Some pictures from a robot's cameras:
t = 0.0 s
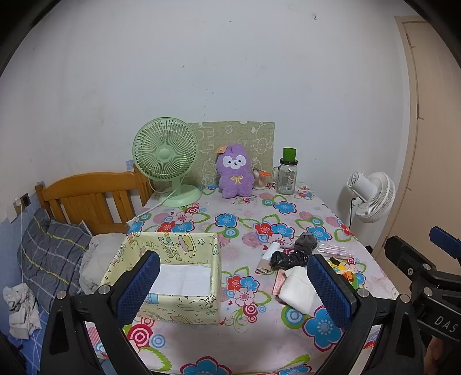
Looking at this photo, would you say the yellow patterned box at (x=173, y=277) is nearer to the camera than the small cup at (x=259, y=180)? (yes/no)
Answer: yes
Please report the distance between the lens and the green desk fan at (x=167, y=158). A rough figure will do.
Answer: It's roughly 515 millimetres from the lens.
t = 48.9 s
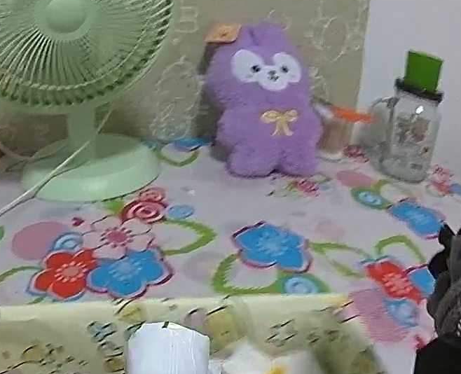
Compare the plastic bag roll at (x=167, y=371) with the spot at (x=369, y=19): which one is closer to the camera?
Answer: The plastic bag roll at (x=167, y=371) is in front.
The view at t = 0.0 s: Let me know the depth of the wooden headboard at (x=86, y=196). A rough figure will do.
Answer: About 729 millimetres.
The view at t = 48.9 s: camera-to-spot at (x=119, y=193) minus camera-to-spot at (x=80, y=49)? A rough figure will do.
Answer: By about 117 millimetres.
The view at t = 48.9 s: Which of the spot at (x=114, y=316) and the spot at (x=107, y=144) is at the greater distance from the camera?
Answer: My answer is the spot at (x=107, y=144).
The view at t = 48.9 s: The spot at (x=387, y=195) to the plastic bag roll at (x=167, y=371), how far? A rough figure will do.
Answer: Roughly 505 millimetres.
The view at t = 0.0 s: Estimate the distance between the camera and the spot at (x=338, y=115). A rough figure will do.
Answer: The depth is 702 millimetres.
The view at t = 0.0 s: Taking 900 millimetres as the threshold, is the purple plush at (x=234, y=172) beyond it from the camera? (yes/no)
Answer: no
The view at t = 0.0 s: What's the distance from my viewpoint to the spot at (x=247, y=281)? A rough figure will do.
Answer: 350 millimetres from the camera.
